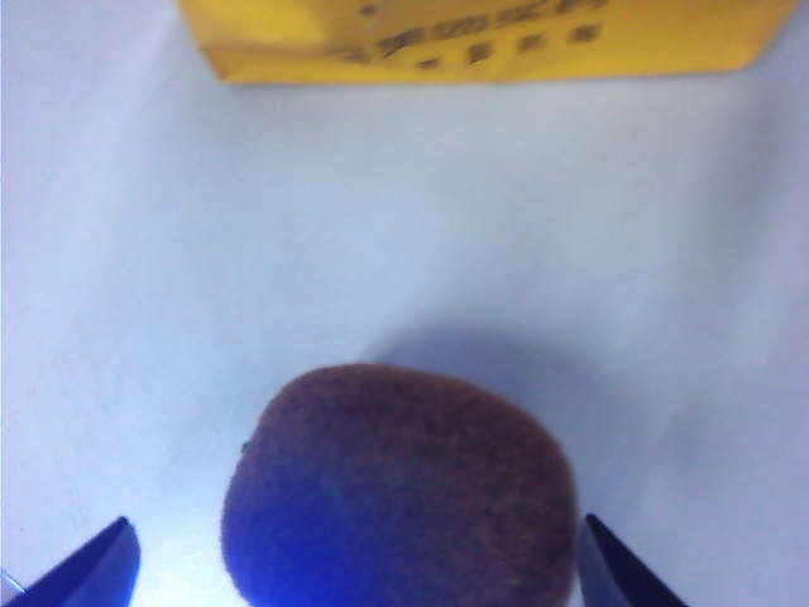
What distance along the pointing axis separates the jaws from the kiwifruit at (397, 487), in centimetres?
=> 0.6 centimeters
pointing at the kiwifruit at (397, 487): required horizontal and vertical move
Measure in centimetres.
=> Right by 0.6 centimeters, up by 0.3 centimeters
